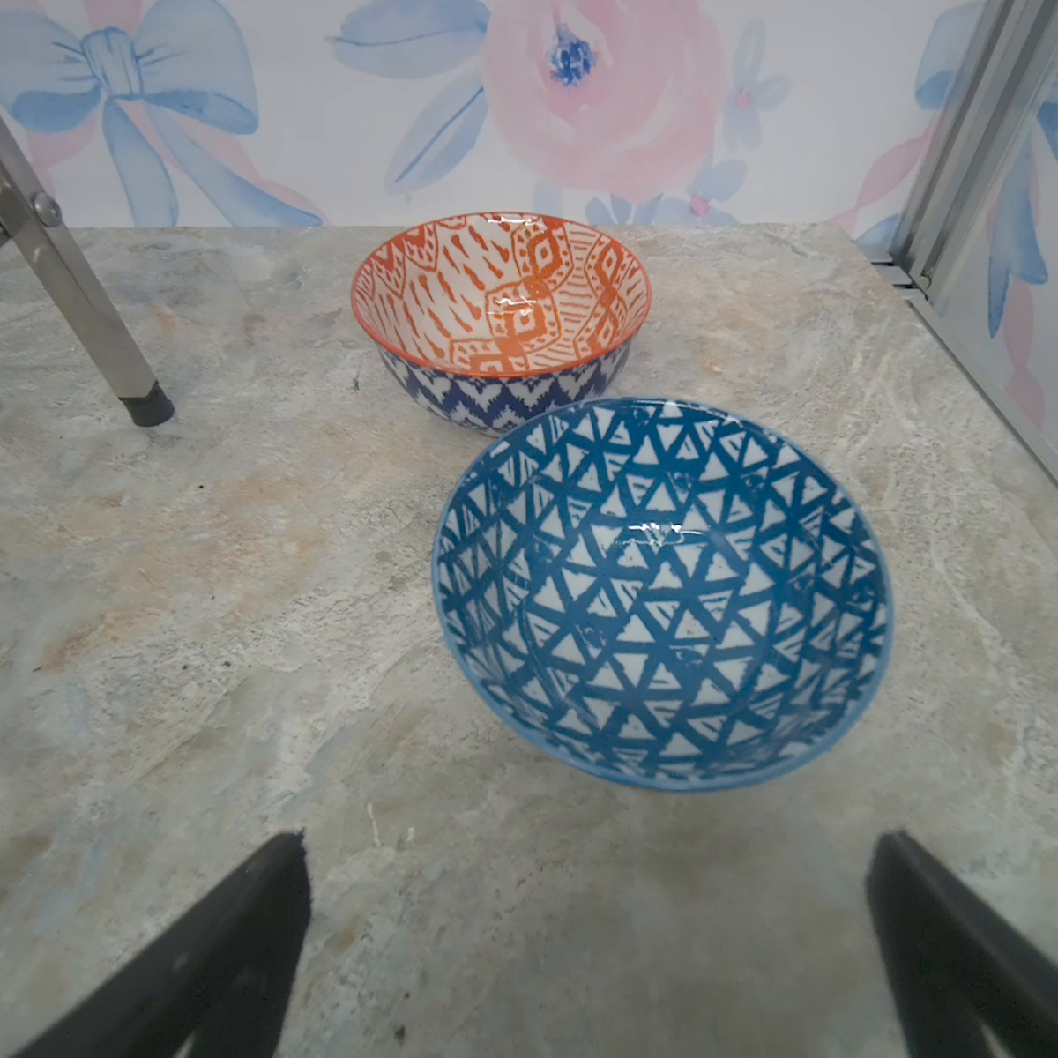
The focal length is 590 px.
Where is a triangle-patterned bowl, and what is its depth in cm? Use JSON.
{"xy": [664, 596], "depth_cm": 20.1}
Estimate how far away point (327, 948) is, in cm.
14.5
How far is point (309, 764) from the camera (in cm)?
17.2
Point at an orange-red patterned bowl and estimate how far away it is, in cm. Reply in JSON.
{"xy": [502, 292], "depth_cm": 28.5}
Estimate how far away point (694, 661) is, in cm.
18.6
